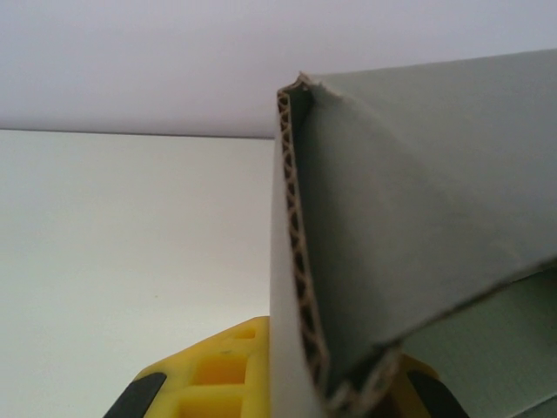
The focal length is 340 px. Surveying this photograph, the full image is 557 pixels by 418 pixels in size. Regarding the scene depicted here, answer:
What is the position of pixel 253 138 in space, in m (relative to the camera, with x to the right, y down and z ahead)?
(-0.030, -0.094, 0.459)

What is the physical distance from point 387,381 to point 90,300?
359 millimetres

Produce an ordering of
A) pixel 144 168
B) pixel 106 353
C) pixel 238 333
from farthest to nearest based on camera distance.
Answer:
pixel 144 168
pixel 106 353
pixel 238 333

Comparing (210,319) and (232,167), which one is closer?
(210,319)

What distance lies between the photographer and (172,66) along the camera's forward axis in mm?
383

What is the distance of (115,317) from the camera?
1.112 ft

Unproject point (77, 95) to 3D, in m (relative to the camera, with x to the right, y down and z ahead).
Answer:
(-0.249, -0.143, 0.425)

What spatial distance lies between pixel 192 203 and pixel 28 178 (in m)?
0.204

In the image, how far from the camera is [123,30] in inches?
13.61

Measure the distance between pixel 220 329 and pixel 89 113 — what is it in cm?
33.5

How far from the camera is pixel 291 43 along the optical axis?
1.168 ft

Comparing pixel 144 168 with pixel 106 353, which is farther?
pixel 144 168

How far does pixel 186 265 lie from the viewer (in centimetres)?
36.9

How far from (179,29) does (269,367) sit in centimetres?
36.3

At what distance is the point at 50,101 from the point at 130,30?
0.564ft

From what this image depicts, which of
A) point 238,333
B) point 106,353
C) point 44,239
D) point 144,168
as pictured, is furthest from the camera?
point 144,168

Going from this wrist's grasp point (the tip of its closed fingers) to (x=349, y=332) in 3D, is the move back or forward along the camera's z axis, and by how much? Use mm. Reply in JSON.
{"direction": "back", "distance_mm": 37}

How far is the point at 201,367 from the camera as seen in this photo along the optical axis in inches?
2.71

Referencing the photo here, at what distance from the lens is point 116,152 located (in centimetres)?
43.5

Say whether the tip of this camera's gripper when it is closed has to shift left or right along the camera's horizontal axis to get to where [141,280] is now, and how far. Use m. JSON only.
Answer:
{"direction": "left", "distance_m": 0.144}

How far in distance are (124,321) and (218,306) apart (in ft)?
0.304

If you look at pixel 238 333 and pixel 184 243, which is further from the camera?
pixel 184 243

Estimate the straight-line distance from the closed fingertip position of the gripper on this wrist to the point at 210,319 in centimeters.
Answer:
26.9

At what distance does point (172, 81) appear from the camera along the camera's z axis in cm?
40.2

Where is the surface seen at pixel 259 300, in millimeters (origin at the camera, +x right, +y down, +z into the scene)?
(-16, 95, 354)

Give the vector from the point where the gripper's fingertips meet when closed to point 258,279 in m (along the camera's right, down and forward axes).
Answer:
(-0.021, 0.041, 0.272)

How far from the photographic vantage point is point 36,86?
41.4 centimetres
